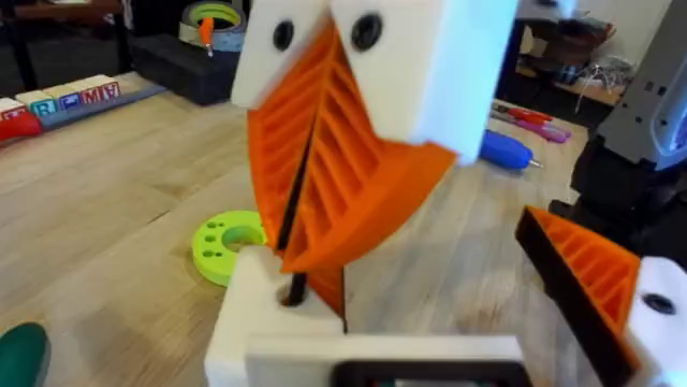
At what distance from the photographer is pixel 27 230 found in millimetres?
357

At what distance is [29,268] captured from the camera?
32.5cm

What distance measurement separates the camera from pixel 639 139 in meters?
0.319

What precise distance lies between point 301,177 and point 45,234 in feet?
1.100

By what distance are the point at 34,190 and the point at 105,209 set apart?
0.253 feet

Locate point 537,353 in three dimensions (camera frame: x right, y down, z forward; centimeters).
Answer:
(17.5, 13.8, 34.7)

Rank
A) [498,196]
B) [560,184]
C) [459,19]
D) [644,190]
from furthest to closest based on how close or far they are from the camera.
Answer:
[560,184], [498,196], [644,190], [459,19]

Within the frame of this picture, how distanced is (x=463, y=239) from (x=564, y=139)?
43.2 centimetres

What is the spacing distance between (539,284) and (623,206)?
117 mm

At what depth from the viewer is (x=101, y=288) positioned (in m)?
0.321

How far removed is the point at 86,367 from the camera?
26.9 cm

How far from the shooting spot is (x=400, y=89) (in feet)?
0.351

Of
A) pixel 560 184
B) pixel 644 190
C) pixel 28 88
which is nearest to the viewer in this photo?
pixel 644 190

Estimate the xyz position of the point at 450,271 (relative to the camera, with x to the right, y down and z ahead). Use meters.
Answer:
(0.116, 0.078, 0.411)

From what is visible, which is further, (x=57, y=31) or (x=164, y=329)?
(x=57, y=31)

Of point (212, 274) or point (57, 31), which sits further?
point (57, 31)

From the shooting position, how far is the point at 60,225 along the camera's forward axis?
1.208 feet

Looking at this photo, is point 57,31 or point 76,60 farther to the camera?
point 57,31

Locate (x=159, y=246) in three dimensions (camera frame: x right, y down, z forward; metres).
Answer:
(-0.170, 0.046, 0.368)

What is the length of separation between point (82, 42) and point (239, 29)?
2.983 meters

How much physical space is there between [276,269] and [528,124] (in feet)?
2.580

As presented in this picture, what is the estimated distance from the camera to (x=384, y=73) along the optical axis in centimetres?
11.1

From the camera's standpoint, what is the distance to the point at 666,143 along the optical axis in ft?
1.012
